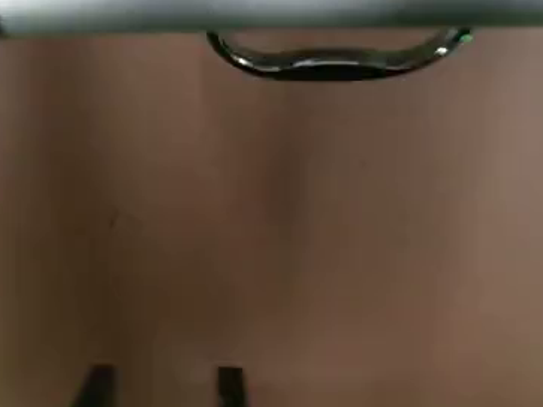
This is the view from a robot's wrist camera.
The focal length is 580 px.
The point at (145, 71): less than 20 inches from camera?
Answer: yes
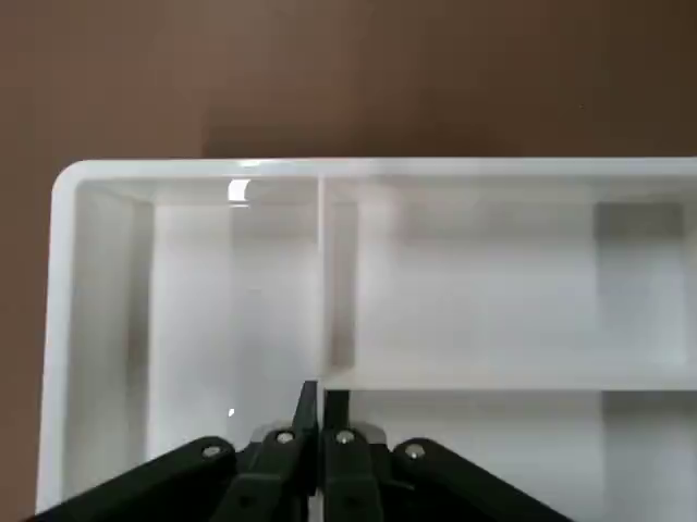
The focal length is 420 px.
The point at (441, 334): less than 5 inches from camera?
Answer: no
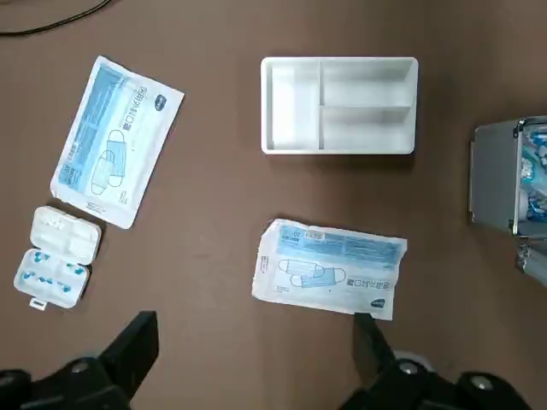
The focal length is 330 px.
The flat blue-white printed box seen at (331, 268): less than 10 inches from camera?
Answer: no
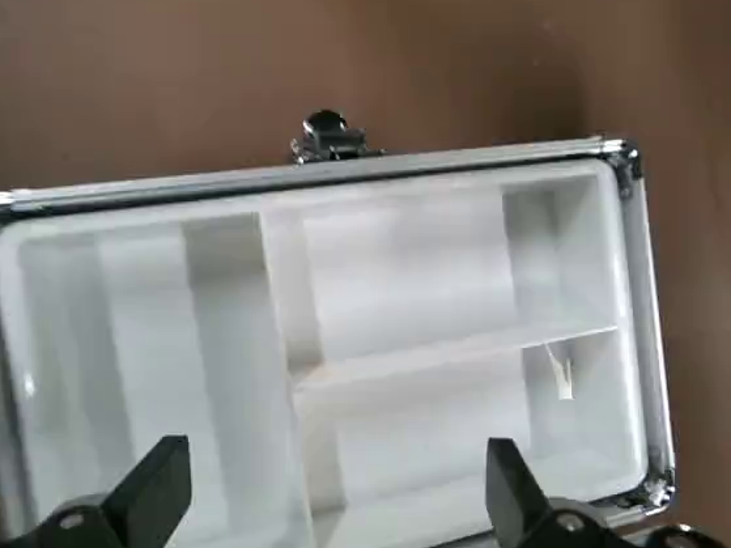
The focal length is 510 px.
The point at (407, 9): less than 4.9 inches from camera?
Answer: no
